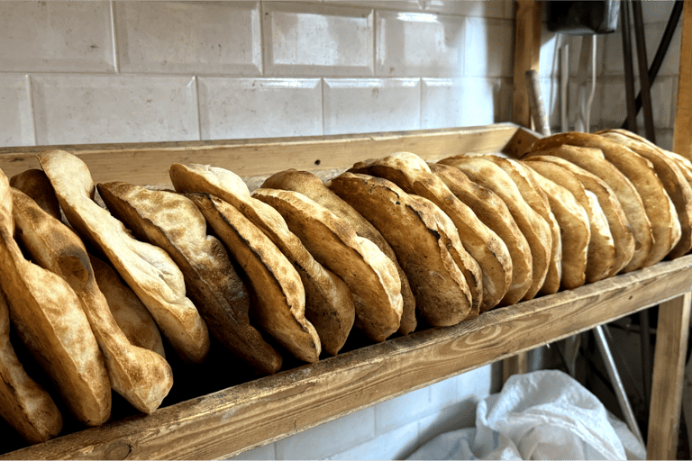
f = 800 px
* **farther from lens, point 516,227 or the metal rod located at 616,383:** the metal rod located at 616,383
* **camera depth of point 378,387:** 779 mm
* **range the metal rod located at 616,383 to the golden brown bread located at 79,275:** 1123 mm
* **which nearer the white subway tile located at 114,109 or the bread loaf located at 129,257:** the bread loaf
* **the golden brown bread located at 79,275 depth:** 644 mm
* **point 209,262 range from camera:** 705 mm
